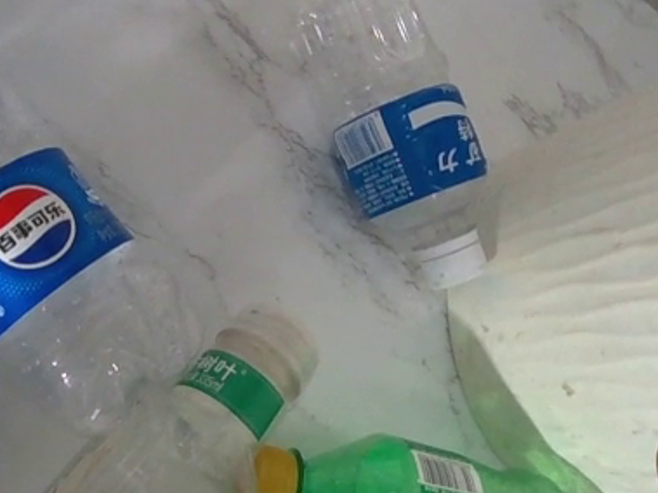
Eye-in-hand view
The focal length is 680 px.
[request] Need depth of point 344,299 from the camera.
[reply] 33.2 centimeters
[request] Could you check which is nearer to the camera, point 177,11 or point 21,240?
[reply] point 21,240
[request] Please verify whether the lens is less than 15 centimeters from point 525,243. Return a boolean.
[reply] false
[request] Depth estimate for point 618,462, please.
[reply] 29.2 centimeters
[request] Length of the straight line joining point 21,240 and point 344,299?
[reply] 16.5 centimeters
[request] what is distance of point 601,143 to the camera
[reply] 30.7 centimeters
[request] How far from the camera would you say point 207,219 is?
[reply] 30.2 centimeters
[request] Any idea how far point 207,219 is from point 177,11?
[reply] 10.0 centimeters
